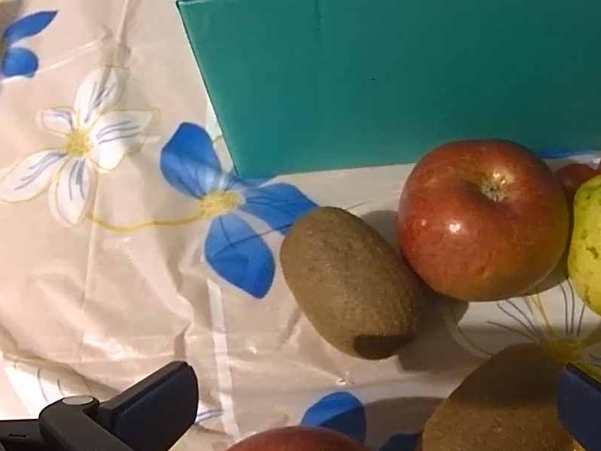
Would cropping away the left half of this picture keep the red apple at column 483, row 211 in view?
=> yes
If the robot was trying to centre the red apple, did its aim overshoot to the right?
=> no
